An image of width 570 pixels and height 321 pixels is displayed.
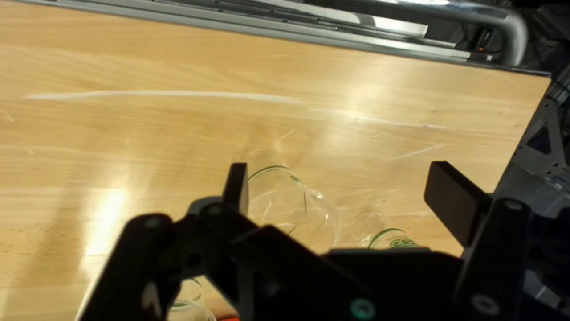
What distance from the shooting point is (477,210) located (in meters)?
0.122

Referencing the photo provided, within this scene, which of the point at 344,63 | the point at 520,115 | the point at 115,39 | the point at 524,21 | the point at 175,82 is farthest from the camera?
the point at 520,115

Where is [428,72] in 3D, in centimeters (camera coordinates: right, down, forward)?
(15.2, -9.6, 35.1)

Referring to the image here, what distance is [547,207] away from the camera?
2.093 metres

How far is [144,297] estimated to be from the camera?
0.077 m

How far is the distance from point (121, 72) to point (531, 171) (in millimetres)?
1680

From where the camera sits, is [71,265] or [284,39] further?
[71,265]

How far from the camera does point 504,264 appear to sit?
0.258ft

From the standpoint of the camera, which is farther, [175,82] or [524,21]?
[524,21]

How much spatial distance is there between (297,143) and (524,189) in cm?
212.5

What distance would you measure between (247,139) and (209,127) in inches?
1.59

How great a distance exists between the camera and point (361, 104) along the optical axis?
13.71 inches

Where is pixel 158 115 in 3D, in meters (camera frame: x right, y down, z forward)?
(-0.118, -0.043, 0.301)

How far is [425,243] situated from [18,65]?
1.676 ft

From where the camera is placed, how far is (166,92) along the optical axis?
293 millimetres

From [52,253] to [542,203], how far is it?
2528 millimetres

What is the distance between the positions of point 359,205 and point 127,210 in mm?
268

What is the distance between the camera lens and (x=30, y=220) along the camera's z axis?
0.317 meters

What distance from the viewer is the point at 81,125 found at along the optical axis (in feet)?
0.947

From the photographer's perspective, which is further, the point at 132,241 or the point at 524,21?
the point at 524,21

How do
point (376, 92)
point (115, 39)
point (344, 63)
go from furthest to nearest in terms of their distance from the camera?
point (376, 92), point (344, 63), point (115, 39)

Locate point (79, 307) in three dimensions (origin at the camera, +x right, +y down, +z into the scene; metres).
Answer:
(-0.242, 0.170, 0.382)

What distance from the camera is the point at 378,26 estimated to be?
0.350 meters
